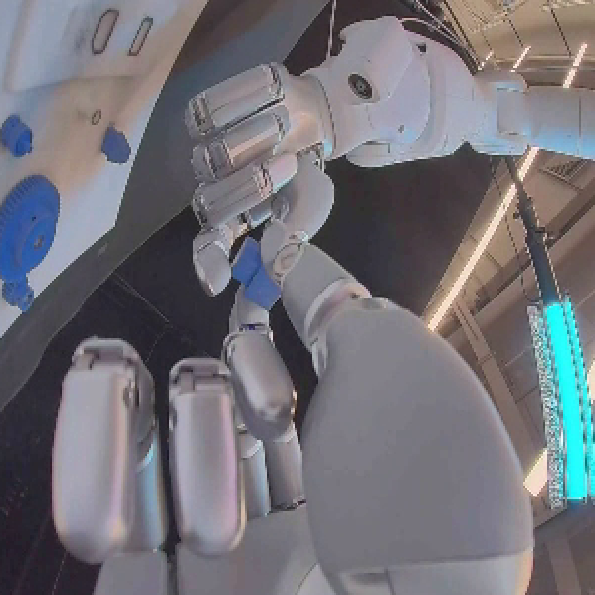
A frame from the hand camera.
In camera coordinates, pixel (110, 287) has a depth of 736 mm.
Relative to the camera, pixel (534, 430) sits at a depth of 1803 mm.
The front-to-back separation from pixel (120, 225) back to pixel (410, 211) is 849 mm.
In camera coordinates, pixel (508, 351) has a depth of 2163 mm.
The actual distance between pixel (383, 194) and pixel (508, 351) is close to 2167 mm.
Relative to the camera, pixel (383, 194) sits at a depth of 1129 mm.
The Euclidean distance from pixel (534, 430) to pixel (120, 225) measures 3105 mm.
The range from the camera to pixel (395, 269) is 1201 mm.
